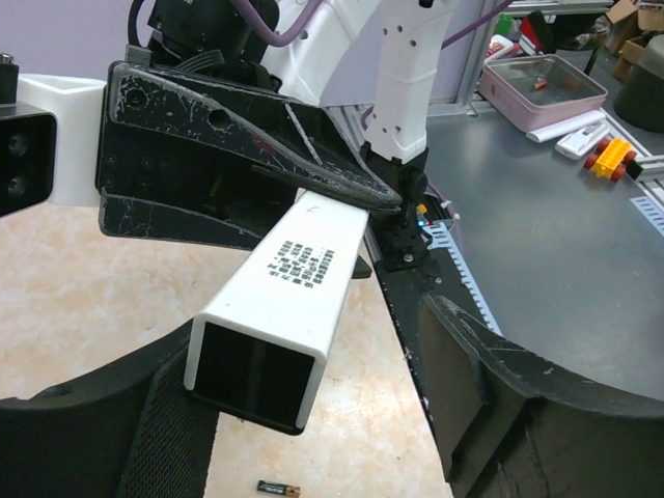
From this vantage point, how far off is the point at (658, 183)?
792 mm
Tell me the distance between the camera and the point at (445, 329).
124 mm
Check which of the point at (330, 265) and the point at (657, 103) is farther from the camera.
the point at (657, 103)
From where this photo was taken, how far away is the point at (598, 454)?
57 mm
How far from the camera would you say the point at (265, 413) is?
97 mm
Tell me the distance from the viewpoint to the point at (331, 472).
459 mm
